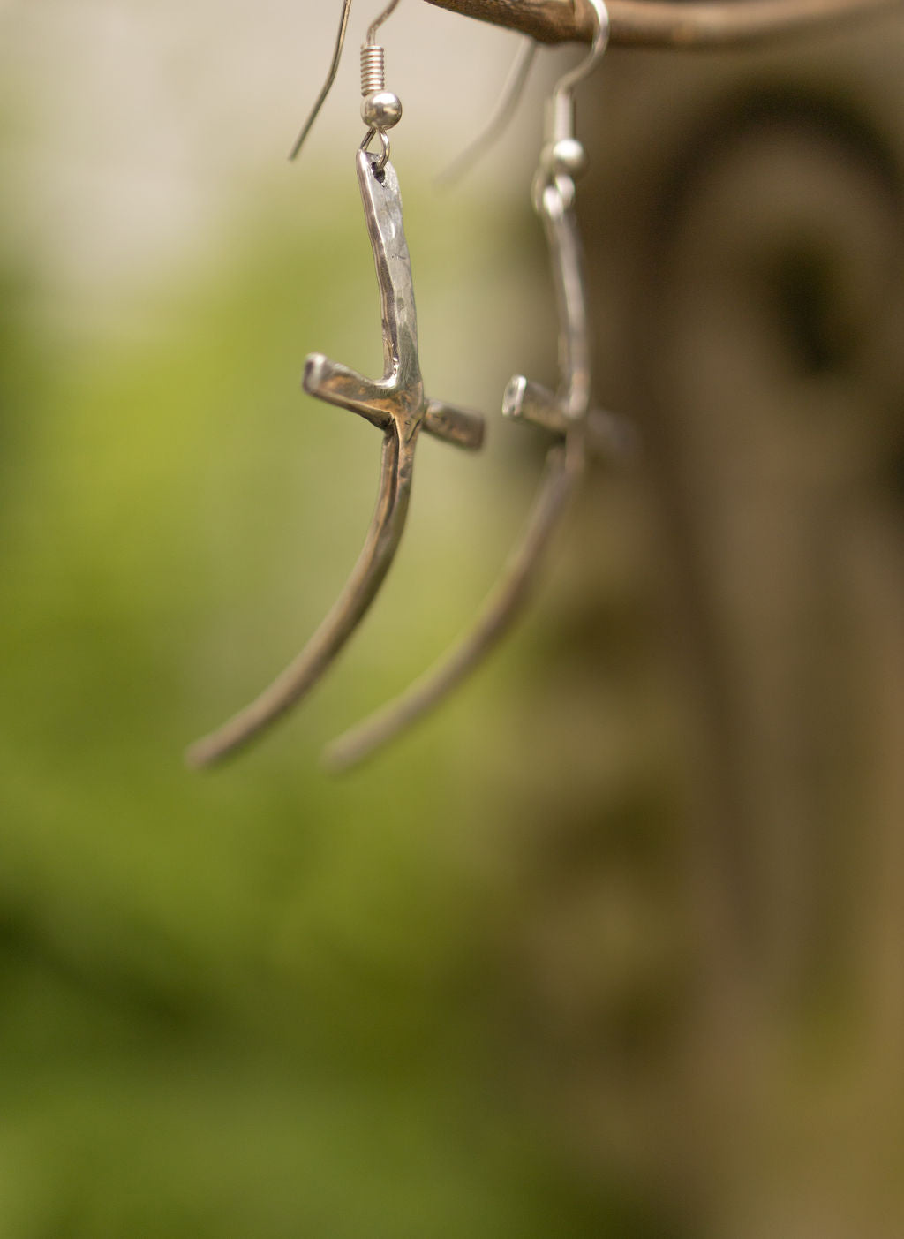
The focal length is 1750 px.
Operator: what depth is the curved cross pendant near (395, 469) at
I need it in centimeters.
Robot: Approximately 11.8 centimeters
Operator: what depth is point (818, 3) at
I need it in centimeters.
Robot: Approximately 15.2 centimeters
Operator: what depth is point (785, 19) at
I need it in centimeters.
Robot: Approximately 14.9 centimeters
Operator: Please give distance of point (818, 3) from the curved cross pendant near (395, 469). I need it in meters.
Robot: Approximately 0.066 meters
